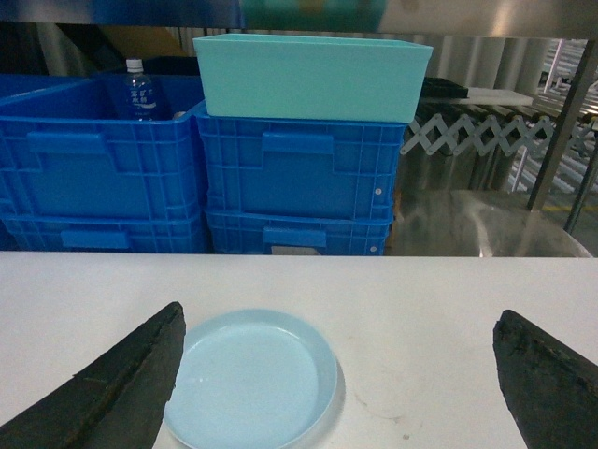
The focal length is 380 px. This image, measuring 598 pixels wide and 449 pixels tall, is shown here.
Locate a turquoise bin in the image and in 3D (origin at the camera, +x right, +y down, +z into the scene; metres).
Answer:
(313,76), at (0.010, -0.210, 0.501)

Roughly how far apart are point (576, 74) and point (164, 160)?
1.187m

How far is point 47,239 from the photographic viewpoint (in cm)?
60.0

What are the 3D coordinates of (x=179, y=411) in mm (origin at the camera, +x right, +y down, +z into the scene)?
(-120, 171, 356)

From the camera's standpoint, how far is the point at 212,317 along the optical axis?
472 mm

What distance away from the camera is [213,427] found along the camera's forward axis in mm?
342

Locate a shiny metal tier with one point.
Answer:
(467, 17)

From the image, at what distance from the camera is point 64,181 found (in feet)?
1.812

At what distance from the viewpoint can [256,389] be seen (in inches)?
14.95

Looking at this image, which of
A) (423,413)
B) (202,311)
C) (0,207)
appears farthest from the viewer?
(0,207)

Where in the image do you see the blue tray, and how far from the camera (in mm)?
(253, 379), 390 mm

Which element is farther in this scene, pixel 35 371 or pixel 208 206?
pixel 208 206

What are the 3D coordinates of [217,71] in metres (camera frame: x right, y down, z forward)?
(-0.118, -0.215, 0.498)

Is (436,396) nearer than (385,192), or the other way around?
(436,396)

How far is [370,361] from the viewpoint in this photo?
1.371 feet

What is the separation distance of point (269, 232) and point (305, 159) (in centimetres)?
13.3

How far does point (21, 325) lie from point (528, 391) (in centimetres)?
55.2

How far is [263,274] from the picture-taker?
55.4 centimetres

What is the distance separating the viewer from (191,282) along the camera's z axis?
0.530 metres

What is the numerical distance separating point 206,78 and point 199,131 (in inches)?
3.18
